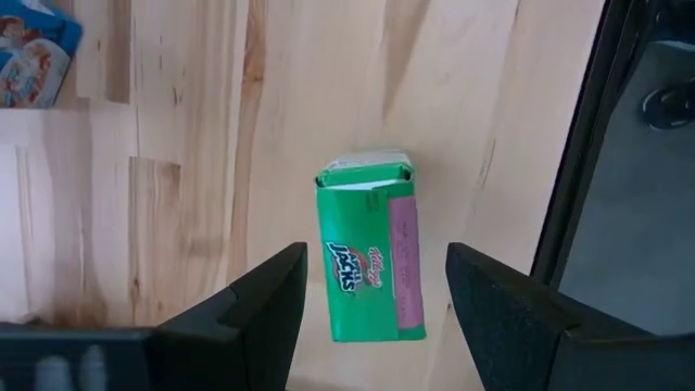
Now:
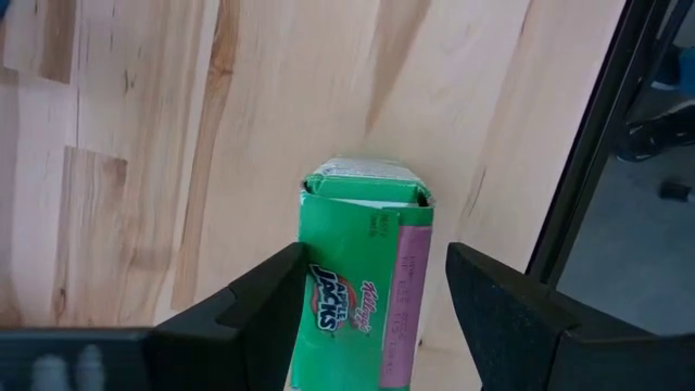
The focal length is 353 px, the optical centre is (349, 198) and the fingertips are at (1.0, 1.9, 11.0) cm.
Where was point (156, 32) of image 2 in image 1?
[197, 52]
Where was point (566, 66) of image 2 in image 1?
[559, 47]
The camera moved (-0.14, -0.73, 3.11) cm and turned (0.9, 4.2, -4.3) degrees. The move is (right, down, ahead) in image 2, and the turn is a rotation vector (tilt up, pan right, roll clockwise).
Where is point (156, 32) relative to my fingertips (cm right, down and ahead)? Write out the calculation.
Match in image 1: (197, 52)
Lens distortion: small
Corrected for the turn = (197, 52) rotated by (-0.9, -4.2, 4.3) degrees = (178, 41)
Parallax in x = 178 - 156 = 22 px
Pixels from centre = 178 - 349 = -171 px
Depth = (focal length * move right - pixels from centre * move ahead) / parallax = (353 * (-0.14) - (-171) * 3.11) / 22 = (-49.42 - (-531.81)) / 22 = 482.39 / 22 = 21.9 cm
Right of the camera ~ -12.1 cm
Down from the camera ~ -10.5 cm
From the fingertips = (right, down, depth) - fingertips = (-12.1, -10.5, 21.9) - (1.0, 1.9, 11.0) = (-13.1, -12.4, 10.9) cm
If I closed now, would that point be between the fingertips? no
